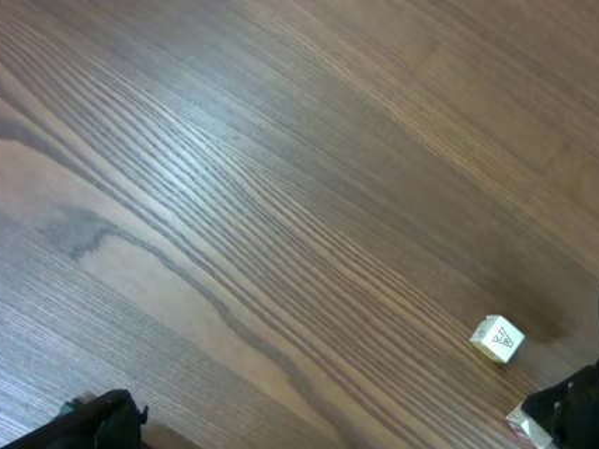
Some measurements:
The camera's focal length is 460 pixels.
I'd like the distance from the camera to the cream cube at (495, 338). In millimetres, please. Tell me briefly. The camera is 392 mm from the cream cube at (495, 338).
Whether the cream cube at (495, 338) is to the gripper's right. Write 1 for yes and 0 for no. 1
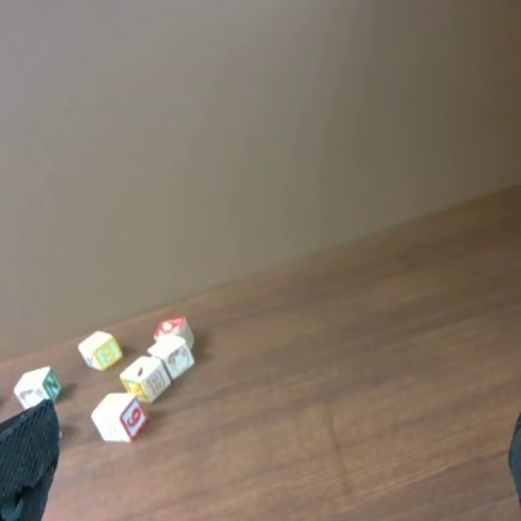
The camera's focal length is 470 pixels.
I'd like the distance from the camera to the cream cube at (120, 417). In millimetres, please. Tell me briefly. The camera is 397 mm from the cream cube at (120, 417).
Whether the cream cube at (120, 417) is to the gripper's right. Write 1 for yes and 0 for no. 0
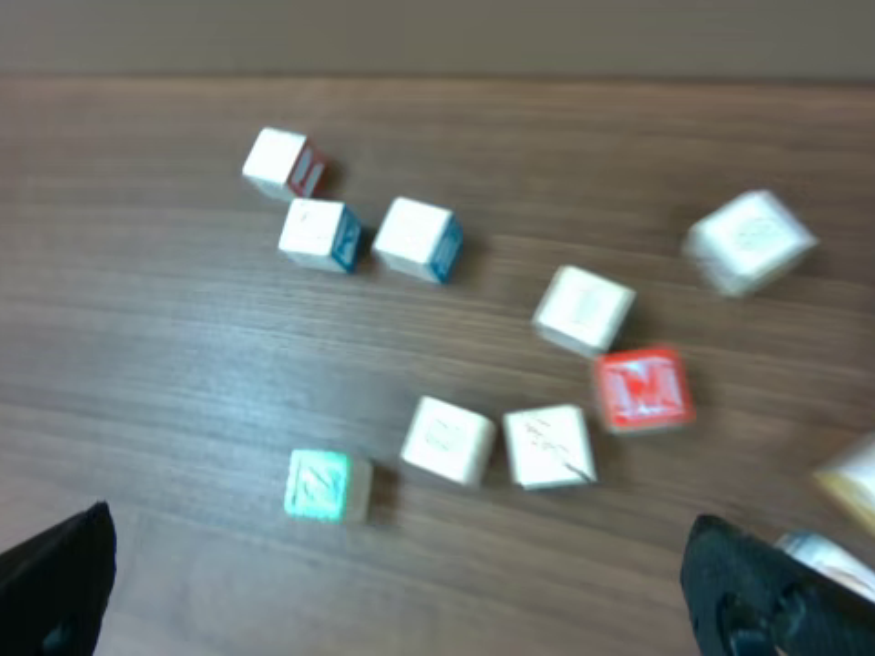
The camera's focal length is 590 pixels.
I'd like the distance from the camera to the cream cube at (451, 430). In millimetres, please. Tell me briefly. The camera is 264 mm from the cream cube at (451, 430).
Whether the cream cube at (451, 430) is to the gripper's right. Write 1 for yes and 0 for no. 1
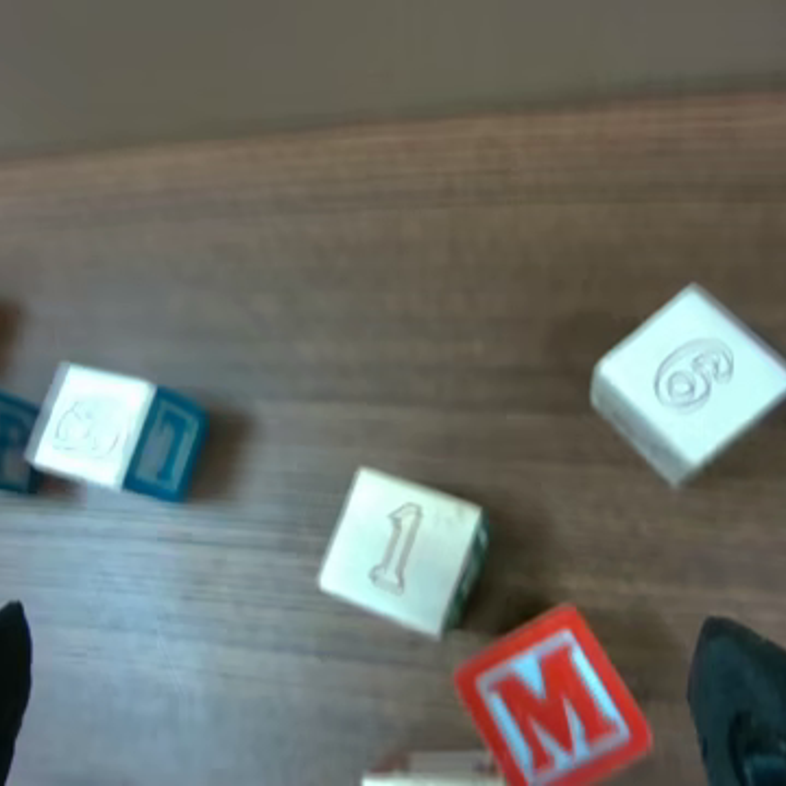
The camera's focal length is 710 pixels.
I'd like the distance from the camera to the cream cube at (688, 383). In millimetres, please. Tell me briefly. The camera is 160 mm from the cream cube at (688, 383).
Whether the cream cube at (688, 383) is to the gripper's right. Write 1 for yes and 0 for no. 1
